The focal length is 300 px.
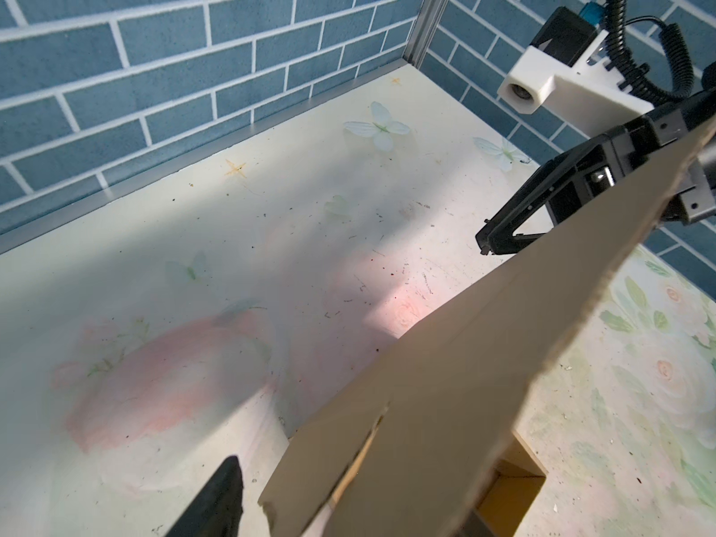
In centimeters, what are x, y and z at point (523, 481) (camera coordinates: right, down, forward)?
(14.1, 17.1, 26.4)

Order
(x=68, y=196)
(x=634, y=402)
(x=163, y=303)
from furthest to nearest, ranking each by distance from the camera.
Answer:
1. (x=634, y=402)
2. (x=68, y=196)
3. (x=163, y=303)

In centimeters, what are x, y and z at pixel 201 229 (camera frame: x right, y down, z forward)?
(-17.2, -3.9, 31.5)

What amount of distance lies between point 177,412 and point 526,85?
1.097 feet

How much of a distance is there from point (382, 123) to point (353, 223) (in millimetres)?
210

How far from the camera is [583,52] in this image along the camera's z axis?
0.685 feet

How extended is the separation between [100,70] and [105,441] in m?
0.29

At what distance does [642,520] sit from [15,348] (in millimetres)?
601

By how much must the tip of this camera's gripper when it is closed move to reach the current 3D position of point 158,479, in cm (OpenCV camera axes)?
(-14.1, 9.3, 11.2)

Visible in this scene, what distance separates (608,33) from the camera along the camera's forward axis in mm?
217

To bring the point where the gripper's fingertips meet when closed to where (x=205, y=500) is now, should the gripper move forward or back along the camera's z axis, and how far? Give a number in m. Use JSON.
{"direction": "back", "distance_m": 0.024}

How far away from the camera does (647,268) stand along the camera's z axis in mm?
538

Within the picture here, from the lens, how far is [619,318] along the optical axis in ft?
1.50

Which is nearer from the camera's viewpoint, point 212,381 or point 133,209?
point 212,381

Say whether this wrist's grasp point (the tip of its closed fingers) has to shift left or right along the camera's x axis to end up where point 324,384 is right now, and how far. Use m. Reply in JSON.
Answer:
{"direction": "left", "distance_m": 0.023}

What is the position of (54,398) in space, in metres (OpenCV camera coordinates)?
(-0.237, 0.094, 0.205)

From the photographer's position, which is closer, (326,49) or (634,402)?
(634,402)

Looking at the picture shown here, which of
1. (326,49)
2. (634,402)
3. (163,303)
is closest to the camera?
(163,303)

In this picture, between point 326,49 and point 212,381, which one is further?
point 326,49

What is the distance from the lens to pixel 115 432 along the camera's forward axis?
20.8 centimetres

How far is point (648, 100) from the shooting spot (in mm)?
215

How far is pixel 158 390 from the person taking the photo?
231mm

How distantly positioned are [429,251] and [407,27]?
44.0cm

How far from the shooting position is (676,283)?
54.4 cm

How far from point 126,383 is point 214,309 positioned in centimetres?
8.9

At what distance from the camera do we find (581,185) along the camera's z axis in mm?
207

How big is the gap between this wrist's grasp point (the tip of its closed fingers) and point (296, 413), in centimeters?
18.6
